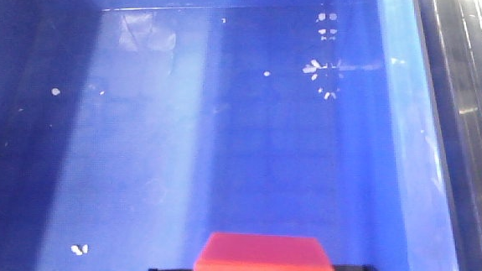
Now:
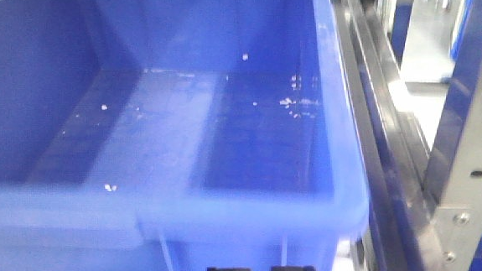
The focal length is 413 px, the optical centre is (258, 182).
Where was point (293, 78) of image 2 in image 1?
[322, 16]
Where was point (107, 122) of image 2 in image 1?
[63, 121]
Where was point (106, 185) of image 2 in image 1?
[73, 246]
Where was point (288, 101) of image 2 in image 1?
[316, 64]
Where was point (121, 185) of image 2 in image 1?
[93, 243]
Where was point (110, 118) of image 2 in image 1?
[66, 113]
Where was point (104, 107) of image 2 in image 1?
[55, 92]
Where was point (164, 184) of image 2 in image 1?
[151, 239]
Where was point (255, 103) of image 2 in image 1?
[267, 73]
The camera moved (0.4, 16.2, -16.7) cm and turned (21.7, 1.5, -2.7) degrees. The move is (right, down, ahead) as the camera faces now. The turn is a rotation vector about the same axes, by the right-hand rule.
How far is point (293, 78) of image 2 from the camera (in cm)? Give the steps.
Match in image 1: (322, 16)
Lens distortion: small
Without the rotation = (322, 16) rotated by (-21.7, -1.5, 2.7) degrees = (310, 183)
Shift in y = 183 - 78 = 105 px
Pixels from centre = 183 - 182 = 1 px
Depth = (focal length × move down - pixels from centre × move ahead) / shift = (413 × 16.2 - 1 × (-16.7)) / 105 = (6690.6 - (-16.7)) / 105 = 6707.3 / 105 = 63.9 cm
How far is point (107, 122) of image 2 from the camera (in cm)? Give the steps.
Match in image 1: (63, 121)
Lens distortion: small
Without the rotation = (63, 121) rotated by (-21.7, -1.5, 2.7) degrees = (46, 270)
Shift in y = 270 - 122 = 148 px
Pixels from centre = 270 - 182 = 88 px
Depth = (focal length × move down - pixels from centre × move ahead) / shift = (413 × 16.2 - 88 × (-16.7)) / 148 = (6690.6 - (-1469.6)) / 148 = 8160.2 / 148 = 55.1 cm
